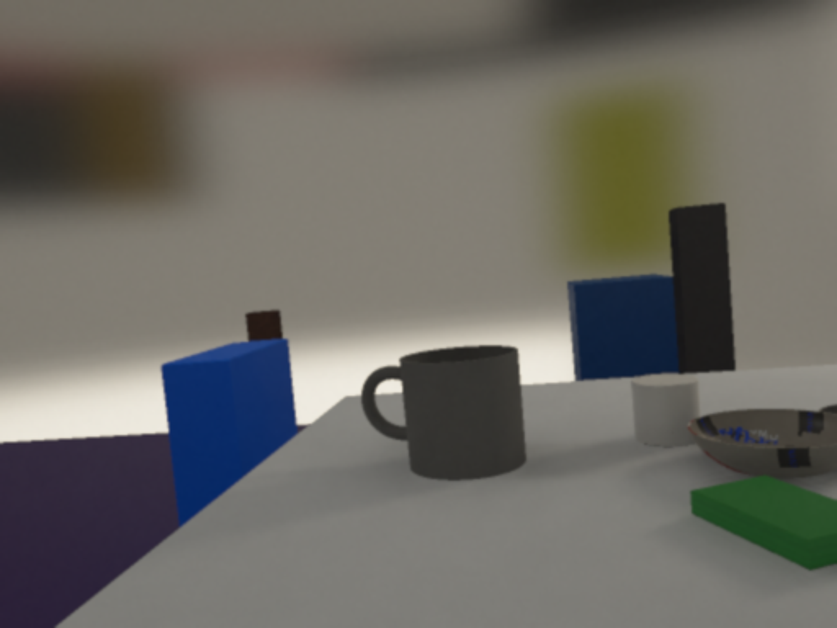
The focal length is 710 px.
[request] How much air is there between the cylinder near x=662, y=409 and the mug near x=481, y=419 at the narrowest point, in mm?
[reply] 78
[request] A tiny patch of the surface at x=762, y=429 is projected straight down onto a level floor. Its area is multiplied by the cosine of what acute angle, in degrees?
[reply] 49
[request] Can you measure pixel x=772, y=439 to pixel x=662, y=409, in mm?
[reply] 67
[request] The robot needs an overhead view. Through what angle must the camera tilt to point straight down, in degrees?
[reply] 86
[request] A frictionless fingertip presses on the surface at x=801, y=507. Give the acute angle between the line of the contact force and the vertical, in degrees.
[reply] 0
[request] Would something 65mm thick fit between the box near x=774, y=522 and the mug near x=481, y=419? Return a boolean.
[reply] True
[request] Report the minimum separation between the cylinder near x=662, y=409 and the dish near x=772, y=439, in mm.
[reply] 11
